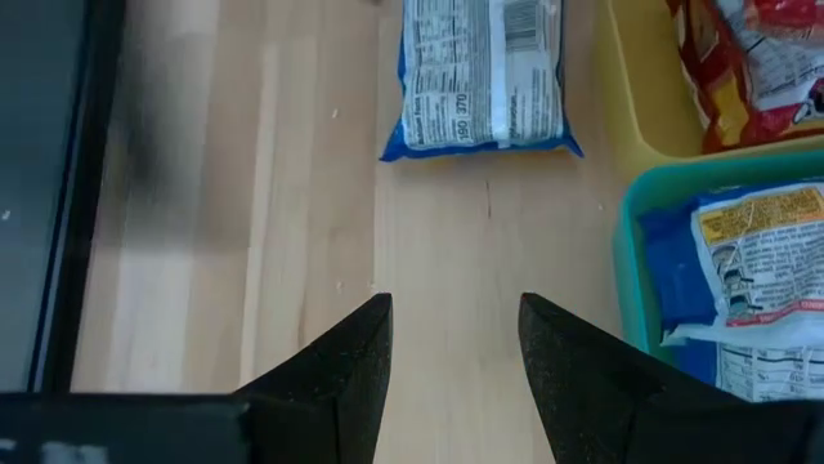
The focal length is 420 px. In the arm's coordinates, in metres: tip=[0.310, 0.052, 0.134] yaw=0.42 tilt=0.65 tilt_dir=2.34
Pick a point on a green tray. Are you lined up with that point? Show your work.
Green tray: pixel (639, 258)
Spot straight below the gripper: (496, 329)
Offset right in the picture ≈ 0.071 m
Offset up in the picture ≈ 0.029 m
Picture right, in the arm's axes = (cos(yaw), sin(yaw)) = (cos(0.42), sin(0.42)) = (0.913, 0.408)
Picture up, in the arm's axes = (-sin(yaw), cos(yaw)) = (-0.408, 0.913)
Move = offset right × picture right + offset up × picture up = 0.071 × (0.913, 0.408) + 0.029 × (-0.408, 0.913) = (0.053, 0.055) m
Target = tip + move = (0.310, 0.052) + (0.053, 0.055) = (0.363, 0.107) m
Distance to move = √(0.053² + 0.055²) = 0.076 m
Lined up (within 0.02 m)? 0.076 ≥ 0.02, so no
